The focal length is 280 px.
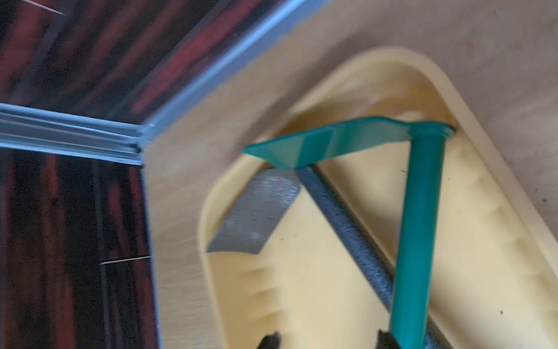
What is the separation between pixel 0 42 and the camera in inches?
14.30

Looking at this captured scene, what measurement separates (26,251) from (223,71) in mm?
357

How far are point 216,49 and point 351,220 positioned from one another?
0.32 meters

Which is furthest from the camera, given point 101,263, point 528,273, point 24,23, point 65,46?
point 101,263

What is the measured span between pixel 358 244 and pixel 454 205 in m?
0.08

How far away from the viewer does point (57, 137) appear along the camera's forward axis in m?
0.50

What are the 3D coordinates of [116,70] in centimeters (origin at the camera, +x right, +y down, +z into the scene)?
(-21.4, -13.0, 42.3)

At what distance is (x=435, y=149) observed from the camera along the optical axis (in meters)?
0.16

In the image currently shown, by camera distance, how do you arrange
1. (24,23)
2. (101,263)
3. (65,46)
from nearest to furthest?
(24,23) < (65,46) < (101,263)

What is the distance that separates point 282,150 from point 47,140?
0.46m

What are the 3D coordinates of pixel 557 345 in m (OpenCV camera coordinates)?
(0.172, 0.099, 0.142)

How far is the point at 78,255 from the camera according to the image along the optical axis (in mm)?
475

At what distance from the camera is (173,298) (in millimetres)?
426

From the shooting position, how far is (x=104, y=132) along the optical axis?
1.763 ft

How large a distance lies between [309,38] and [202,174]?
0.716 feet

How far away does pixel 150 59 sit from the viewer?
1.359ft

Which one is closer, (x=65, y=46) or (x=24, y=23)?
(x=24, y=23)

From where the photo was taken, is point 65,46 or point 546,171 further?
point 65,46

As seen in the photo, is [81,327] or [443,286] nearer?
[443,286]

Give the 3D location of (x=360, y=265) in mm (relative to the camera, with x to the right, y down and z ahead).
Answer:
(56, 57, 179)

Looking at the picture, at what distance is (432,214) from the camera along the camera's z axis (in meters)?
0.15

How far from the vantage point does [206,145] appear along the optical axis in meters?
0.41

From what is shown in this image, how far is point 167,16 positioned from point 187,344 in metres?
0.39
